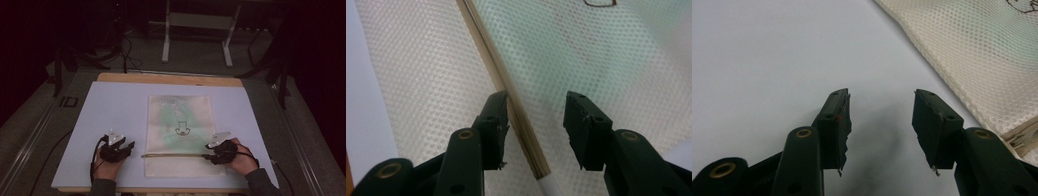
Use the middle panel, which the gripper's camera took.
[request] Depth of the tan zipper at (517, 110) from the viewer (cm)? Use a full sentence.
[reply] Relative to the camera, the tan zipper at (517, 110) sits at a depth of 12.9 centimetres.
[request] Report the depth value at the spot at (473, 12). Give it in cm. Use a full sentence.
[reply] The range from the camera to the spot at (473, 12) is 15.2 centimetres.
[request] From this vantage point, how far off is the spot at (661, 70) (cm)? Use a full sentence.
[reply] The estimated depth of the spot at (661, 70) from the camera is 14.9 centimetres.
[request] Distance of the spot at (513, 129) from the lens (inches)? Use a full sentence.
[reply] The distance between the lens and the spot at (513, 129) is 5.0 inches.
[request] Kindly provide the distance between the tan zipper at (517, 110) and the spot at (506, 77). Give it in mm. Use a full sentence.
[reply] As the crow flies, the tan zipper at (517, 110) to the spot at (506, 77) is 29 millimetres.
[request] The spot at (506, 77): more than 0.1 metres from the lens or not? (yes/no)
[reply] Yes.
